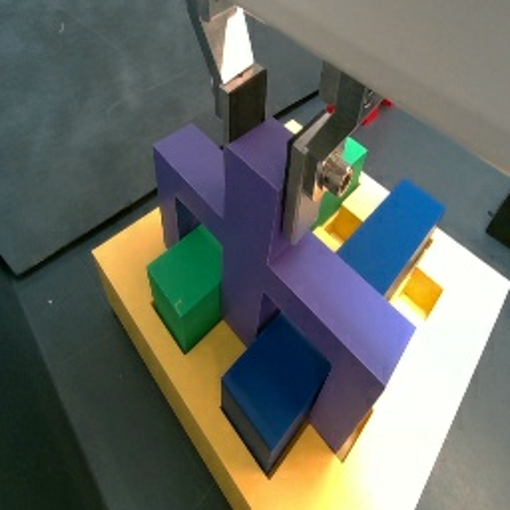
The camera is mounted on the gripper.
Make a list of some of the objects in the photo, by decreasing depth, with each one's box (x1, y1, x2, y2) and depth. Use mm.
red object: [363, 108, 379, 126]; 466 mm
black object: [486, 195, 510, 247]; 341 mm
black object: [0, 0, 321, 275]; 304 mm
green block: [311, 137, 369, 229]; 267 mm
blue block: [337, 181, 444, 295]; 220 mm
green block: [147, 225, 223, 353]; 185 mm
yellow board: [94, 211, 508, 510]; 169 mm
black object: [0, 261, 106, 510]; 165 mm
blue block: [221, 315, 331, 474]; 153 mm

